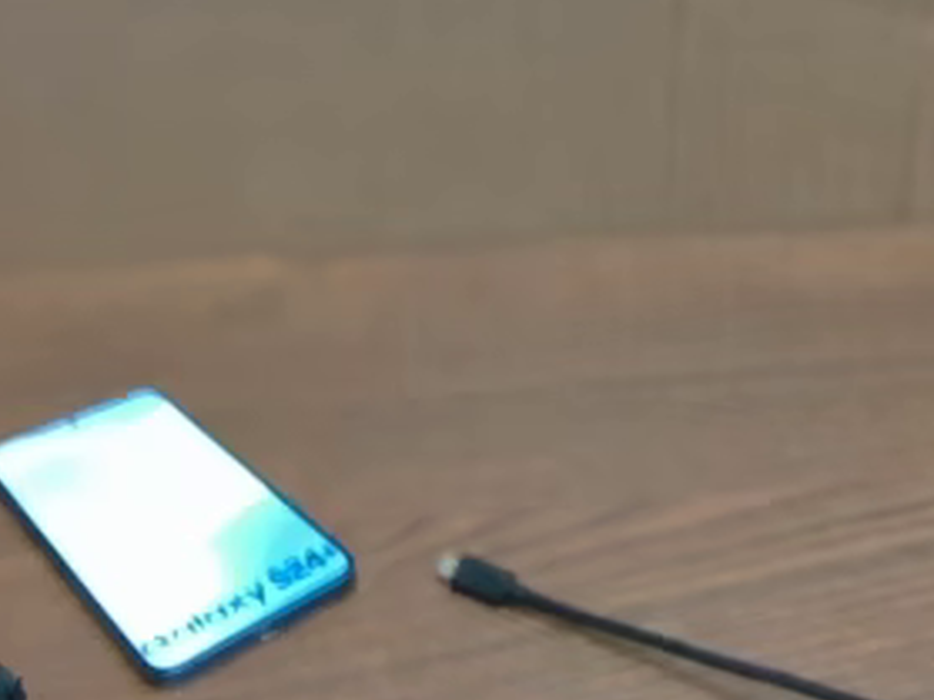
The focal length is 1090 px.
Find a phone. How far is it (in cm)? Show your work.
Location: (195, 561)
Edges: (77, 590), (240, 462)
Apparent size = sqrt((240 - 77)^2 + (590 - 462)^2) = 207 px
True size: about 7.5 cm
Distance from the camera = focal length * true size / apparent size = 1090 * 7.5 / 207 = 39.5 cm
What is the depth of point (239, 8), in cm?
56.2
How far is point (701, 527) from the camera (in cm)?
40.0
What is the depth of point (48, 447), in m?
0.43
